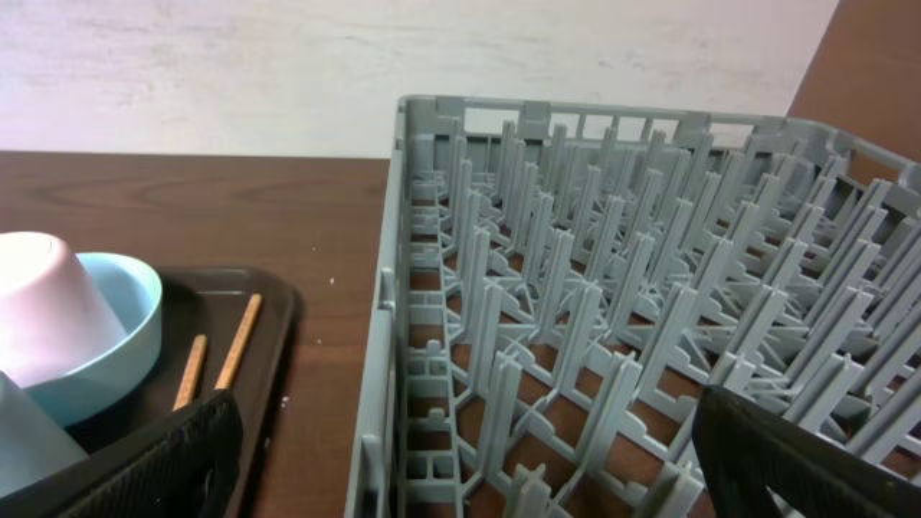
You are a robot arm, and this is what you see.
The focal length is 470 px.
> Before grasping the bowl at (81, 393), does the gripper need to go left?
yes
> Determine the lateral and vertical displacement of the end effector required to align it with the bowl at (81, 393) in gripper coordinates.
left 19.9 cm and down 9.7 cm
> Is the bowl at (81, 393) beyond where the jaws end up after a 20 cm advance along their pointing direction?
no
